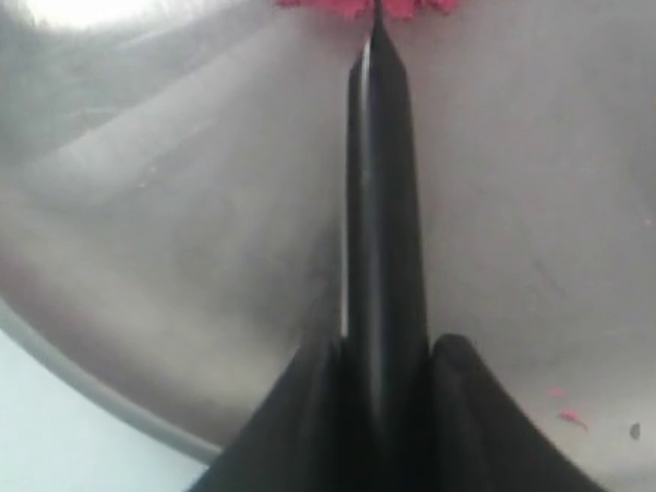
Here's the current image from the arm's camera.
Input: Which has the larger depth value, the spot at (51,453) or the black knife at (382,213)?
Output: Probably the spot at (51,453).
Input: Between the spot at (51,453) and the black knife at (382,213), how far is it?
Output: That's roughly 0.097m.
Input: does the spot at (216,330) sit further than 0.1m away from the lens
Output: yes
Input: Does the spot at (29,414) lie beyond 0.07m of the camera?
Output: yes
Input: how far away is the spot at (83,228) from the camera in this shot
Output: About 0.157m from the camera.
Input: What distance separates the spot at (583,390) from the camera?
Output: Looks like 0.156m.
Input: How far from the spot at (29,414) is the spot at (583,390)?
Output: ~0.120m
